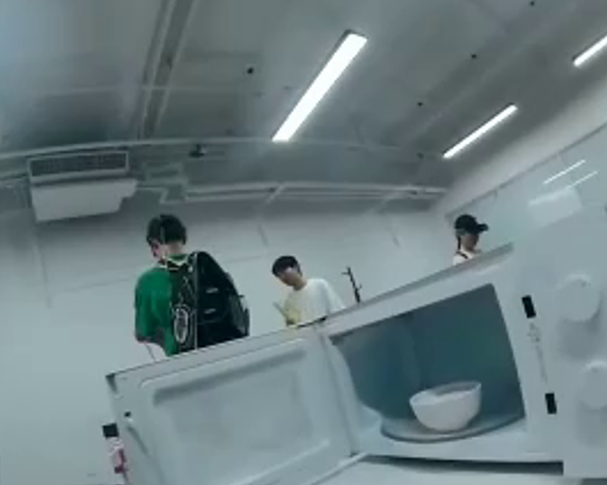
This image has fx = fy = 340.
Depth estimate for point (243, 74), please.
125.6 inches.
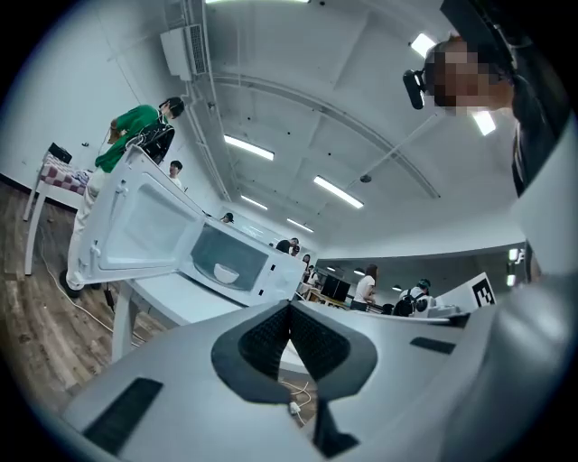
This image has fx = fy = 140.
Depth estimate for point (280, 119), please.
94.8 inches.
